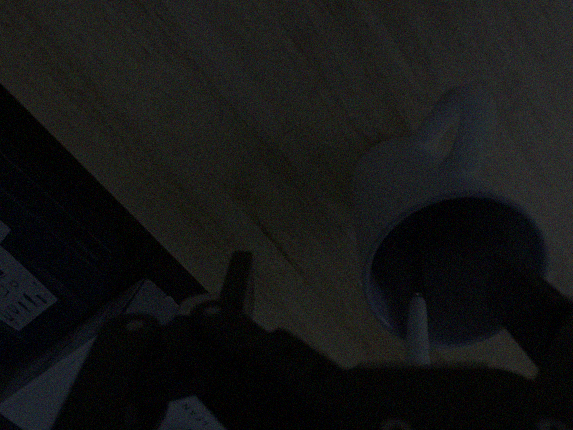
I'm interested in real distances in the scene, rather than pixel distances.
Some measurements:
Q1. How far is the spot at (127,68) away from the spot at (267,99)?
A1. approx. 9.4 cm

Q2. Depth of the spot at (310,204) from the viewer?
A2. approx. 32.7 cm

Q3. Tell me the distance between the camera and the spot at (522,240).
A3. approx. 20.9 cm

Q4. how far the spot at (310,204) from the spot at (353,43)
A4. approx. 11.5 cm

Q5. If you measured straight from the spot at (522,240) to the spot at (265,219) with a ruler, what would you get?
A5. approx. 17.9 cm

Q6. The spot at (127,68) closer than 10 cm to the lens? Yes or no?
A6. no

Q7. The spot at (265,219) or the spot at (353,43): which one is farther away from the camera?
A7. the spot at (265,219)

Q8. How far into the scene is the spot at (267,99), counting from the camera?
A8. approx. 29.6 cm

